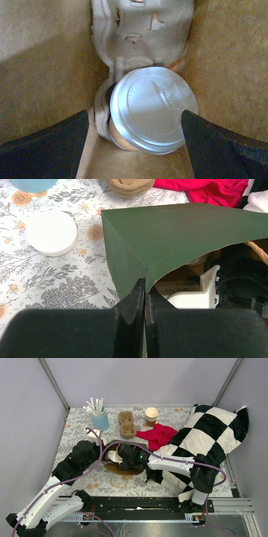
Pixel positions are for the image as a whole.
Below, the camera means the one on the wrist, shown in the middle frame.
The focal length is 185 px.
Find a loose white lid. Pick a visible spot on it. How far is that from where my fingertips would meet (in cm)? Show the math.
Where the fingertips would meet: pixel (145, 280), depth ≈ 14.9 cm
Loose white lid: pixel (52, 232), depth ≈ 36.8 cm
Forward = object depth - fingertip depth = 36.8 - 14.9 = 21.9 cm
Right of the fingertips ≈ -19.2 cm
Down from the fingertips ≈ -6.7 cm
Distance = √(forward² + right² + down²) = √(21.9² + (-19.2)² + (-6.7)²) = 29.9 cm
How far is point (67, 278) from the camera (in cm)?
37.5
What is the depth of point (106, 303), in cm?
37.4
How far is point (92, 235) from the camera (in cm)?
40.8
